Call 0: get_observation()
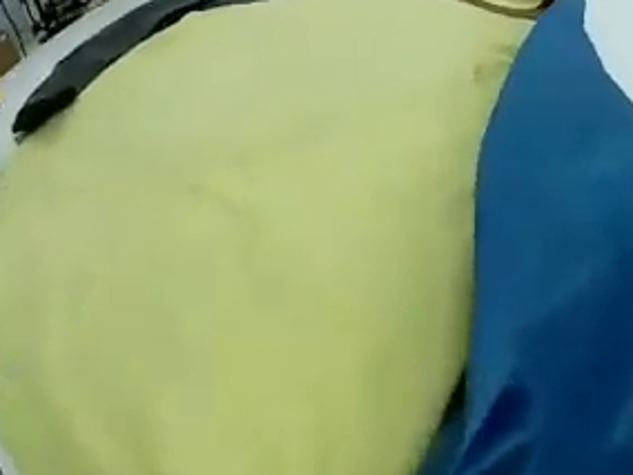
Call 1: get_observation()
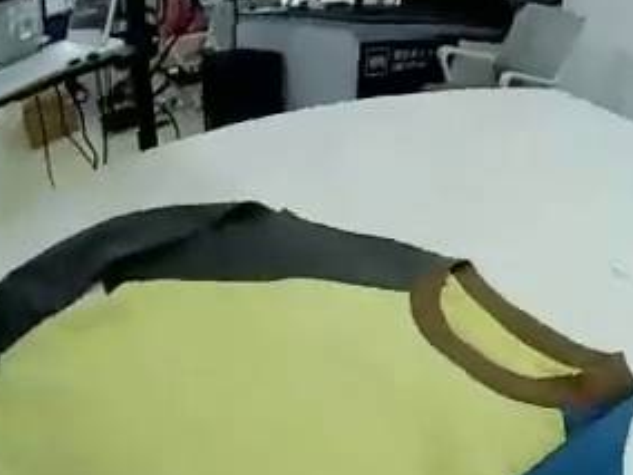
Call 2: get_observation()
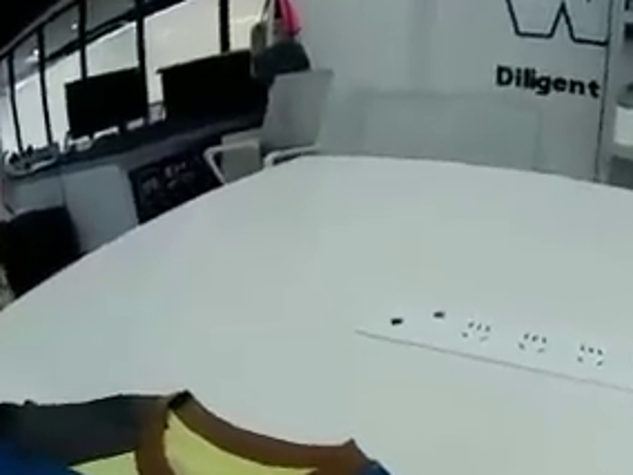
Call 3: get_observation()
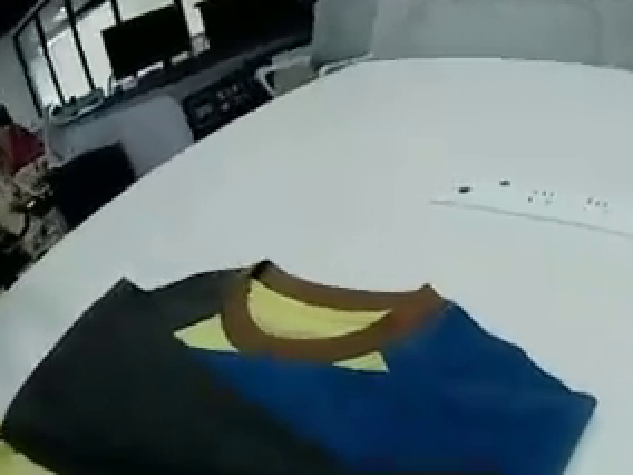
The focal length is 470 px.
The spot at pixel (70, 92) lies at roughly 468.3 cm from the camera.
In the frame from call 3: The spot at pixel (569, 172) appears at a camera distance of 35.5 cm.
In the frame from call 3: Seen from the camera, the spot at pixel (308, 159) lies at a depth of 50.3 cm.
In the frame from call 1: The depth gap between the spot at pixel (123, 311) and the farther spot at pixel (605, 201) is 14.0 cm.
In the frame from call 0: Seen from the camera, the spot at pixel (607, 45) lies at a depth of 22.1 cm.
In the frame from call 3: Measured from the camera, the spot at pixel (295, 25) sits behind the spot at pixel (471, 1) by 171.1 cm.
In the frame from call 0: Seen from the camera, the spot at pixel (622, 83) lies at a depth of 20.5 cm.
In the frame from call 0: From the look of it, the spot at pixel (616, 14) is 23.8 cm from the camera.
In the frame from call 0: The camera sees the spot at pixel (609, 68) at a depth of 21.2 cm.
